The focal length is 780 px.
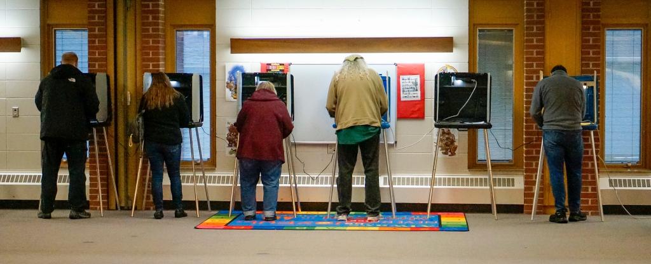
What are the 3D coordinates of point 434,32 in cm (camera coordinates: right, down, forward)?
(114, -105, 814)

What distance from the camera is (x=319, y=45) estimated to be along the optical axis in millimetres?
8172

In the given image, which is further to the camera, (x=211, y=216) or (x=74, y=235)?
(x=211, y=216)

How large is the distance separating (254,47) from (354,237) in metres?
2.75

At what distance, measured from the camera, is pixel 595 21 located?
782 cm

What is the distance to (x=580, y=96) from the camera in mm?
7223

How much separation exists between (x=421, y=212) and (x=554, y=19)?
2356 millimetres

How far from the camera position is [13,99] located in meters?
8.59

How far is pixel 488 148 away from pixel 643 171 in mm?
1708

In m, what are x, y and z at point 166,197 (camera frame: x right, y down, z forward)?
(-1.70, 0.70, 8.34)

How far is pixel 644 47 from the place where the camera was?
26.4 feet

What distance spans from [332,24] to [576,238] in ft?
11.3

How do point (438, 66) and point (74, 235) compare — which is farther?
point (438, 66)

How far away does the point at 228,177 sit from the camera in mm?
8367

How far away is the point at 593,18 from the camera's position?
25.6 feet

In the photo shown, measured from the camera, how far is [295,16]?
8305mm

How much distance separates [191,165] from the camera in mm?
8469

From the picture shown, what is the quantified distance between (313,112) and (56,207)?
3.02 meters

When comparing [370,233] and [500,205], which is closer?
[370,233]

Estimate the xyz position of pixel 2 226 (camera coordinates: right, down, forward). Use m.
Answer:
(-2.91, 0.86, 7.02)

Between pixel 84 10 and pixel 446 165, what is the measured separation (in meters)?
4.24
